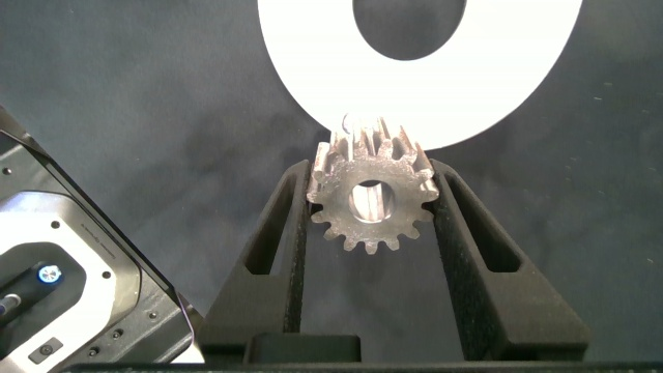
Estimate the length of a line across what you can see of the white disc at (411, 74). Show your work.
Actual size ≈ 12.4 cm
Opposite edges: (279, 74), (545, 74)
Size in pixels = 545 − 279 = 266 px
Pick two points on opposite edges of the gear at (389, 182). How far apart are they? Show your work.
Actual size ≈ 3.9 cm
Opposite edges: (310, 201), (433, 172)
Size in pixels = √((433 − 310)² + (201 − 172)²) = 126 px
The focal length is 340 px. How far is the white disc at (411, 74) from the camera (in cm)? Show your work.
Depth = focal length × actual size / size in pixels = 340 × 12.4 / 266 = 15.8 cm
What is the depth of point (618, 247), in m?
0.180
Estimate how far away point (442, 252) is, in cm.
10.3
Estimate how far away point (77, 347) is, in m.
0.314
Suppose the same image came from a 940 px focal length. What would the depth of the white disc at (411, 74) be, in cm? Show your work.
Depth = focal length × actual size / size in pixels = 940 × 12.4 / 266 = 43.8 cm
